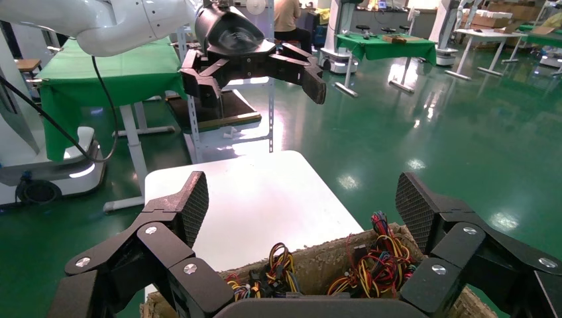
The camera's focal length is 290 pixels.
From this vantage point, how far off is pixel <256, 196>, in meters?
Answer: 0.94 m
which is nearer, pixel <530, 175> or pixel <413, 96>
Answer: pixel <530, 175>
Tell me the distance from the viewpoint to pixel <230, 246>. Measure in meters.
Answer: 0.76 m
Identify whichever of pixel <441, 44> and pixel <56, 113> lies farther from the camera.
Answer: pixel <441, 44>
How far does pixel <331, 20> lie from the point of view of this shot, in meters?
Answer: 4.31 m
In three-dimensional space, how far apart are pixel <530, 175> and pixel <56, 113>, in meters?
Answer: 3.22 m
Please estimate how far pixel <441, 44> lies from pixel <256, 196>. Measure in meters.
Answer: 5.61 m
